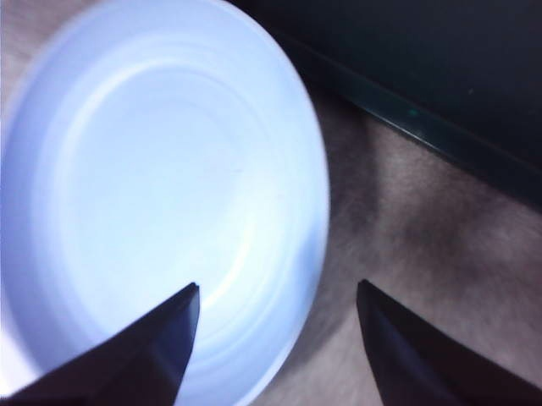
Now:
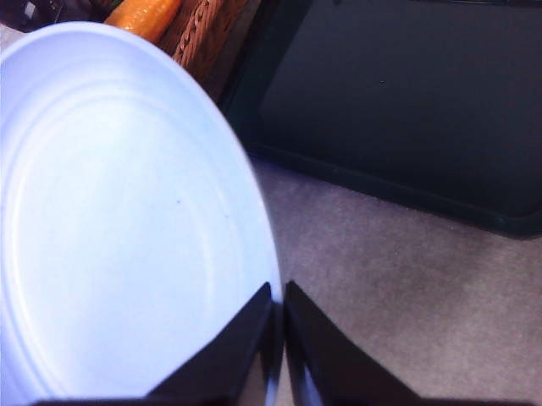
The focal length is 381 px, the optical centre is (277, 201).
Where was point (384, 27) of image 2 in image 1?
out of view
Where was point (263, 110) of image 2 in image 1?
out of view
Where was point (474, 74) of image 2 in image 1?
out of view
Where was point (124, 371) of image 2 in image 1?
out of view
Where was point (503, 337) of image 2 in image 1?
out of view
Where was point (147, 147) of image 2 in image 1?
out of view
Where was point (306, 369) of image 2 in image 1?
on the gripper
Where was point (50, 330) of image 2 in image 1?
out of view
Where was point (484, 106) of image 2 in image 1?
out of view
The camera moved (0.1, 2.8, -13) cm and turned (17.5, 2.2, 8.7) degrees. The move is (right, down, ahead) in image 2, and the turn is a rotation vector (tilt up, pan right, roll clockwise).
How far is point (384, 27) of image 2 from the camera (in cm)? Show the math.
Same point in image 1: out of view, so can't triangulate
Depth ≈ 29.8 cm
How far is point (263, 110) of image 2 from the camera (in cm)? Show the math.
Same point in image 1: out of view, so can't triangulate
Depth ≈ 32.2 cm
